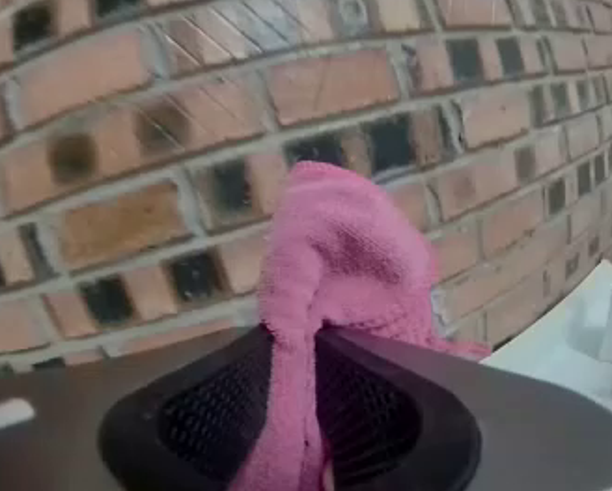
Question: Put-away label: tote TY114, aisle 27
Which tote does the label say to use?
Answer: Tote TY114.

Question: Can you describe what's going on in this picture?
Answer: A dark gripper at the bottom of the view is holding a soft pink cloth. Behind it is a surface with a brick pattern in reddish and tan tones with dark patches. Something pale is partly visible at the right edge.

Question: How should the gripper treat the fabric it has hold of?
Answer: Keep a steady, gentle grip and move slowly so the fabric doesn't snag or slip.

Question: How far away does the cloth at (346, 254) sit from the point where this was shot? Roughly is fine. Tell me briefly.
Answer: Maybe 4 in.

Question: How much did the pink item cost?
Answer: The photo can't tell us that.

